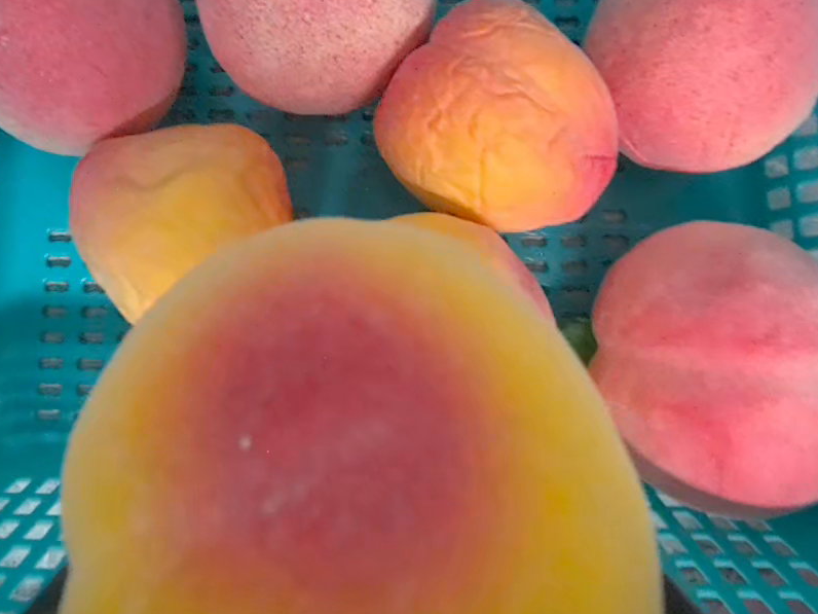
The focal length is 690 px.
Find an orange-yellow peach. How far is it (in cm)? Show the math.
Position in the image: (261, 520)
Edges: (66, 540), (652, 540)
Apparent span = 652 - 66 = 586 px
True span ~ 6.9 cm
Depth = focal length * true span / apparent span = 690 * 6.9 / 586 = 8.1 cm
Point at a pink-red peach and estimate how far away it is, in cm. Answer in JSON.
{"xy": [713, 24], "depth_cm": 20.0}
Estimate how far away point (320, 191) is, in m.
0.266
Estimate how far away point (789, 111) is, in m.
0.208
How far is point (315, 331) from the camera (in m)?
0.083
